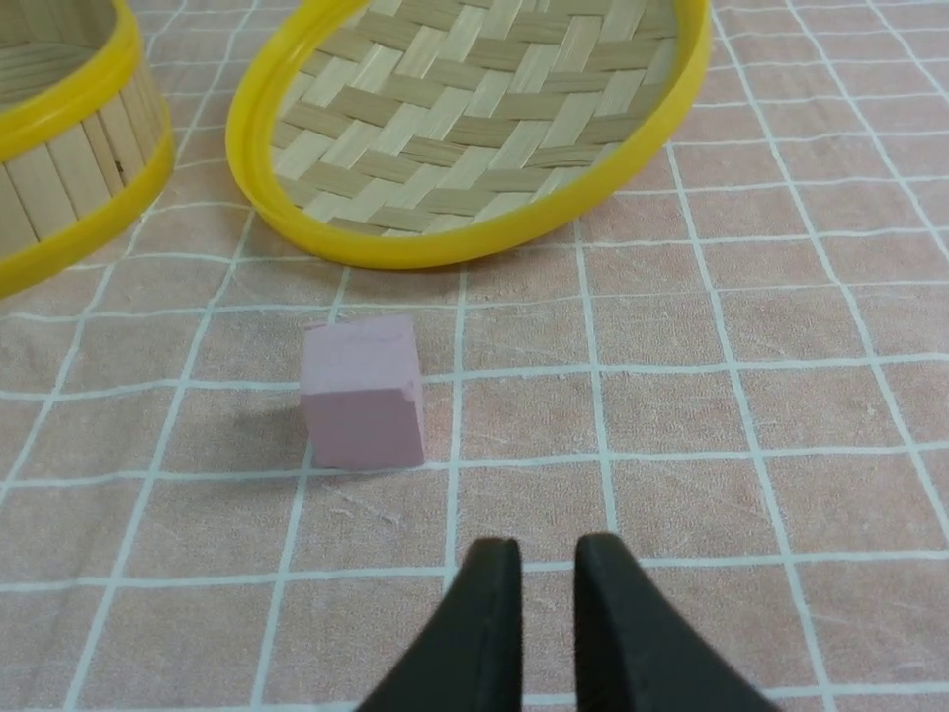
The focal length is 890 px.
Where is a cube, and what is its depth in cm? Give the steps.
Pixel: (362, 392)
Edge pixels: (356, 320), (366, 468)
Span in the image = sqrt((366 - 356)^2 + (468 - 320)^2) = 148 px
Real span ≈ 4.4 cm
Depth = focal length * real span / span in the image = 890 * 4.4 / 148 = 26.5 cm
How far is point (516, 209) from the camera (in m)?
0.316
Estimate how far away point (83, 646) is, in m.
0.237
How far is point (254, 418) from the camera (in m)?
0.290
